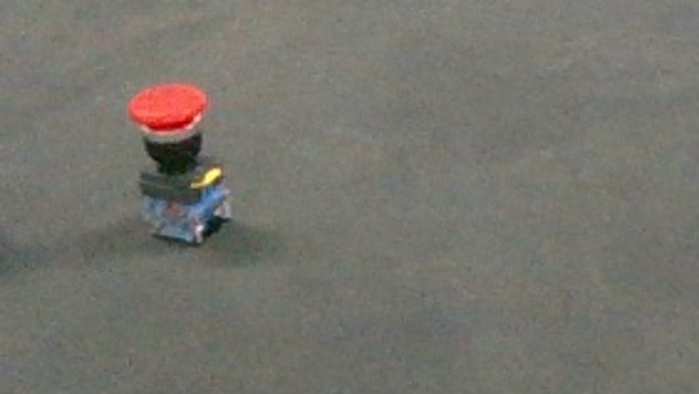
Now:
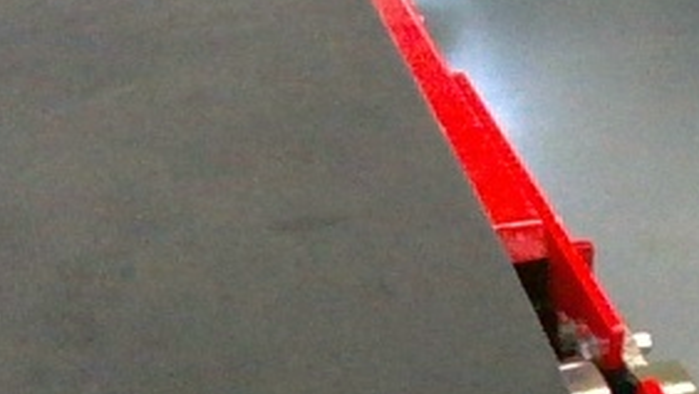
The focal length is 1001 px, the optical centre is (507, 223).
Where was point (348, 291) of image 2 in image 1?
out of view
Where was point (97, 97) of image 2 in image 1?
[510, 161]
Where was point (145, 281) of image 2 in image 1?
out of view
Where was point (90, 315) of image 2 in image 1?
out of view
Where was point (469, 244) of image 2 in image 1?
out of view
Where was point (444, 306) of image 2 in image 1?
out of view
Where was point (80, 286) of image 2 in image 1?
out of view
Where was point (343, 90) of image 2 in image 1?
out of view
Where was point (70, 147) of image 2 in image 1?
[488, 226]
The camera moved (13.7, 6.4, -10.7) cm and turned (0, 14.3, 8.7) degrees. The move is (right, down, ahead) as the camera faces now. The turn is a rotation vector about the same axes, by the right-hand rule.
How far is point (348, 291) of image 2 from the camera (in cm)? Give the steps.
Same point in image 1: out of view, so can't triangulate
Estimated depth ≈ 51.0 cm
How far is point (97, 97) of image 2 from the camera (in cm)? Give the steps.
Same point in image 1: (510, 161)
Lens distortion: small
Corrected for the turn = (510, 161) rotated by (0, -14.3, -8.7) degrees = (246, 179)
Disparity in x = 246 - 97 = 149 px
Pixels from centre = 246 - 507 = -261 px
Depth = (focal length * move right - pixels from centre * move ahead) / disparity = (1001 * 13.7 - (-261) * (-10.7)) / 149 = (13713.7 - 2792.7) / 149 = 10921 / 149 = 73.3 cm
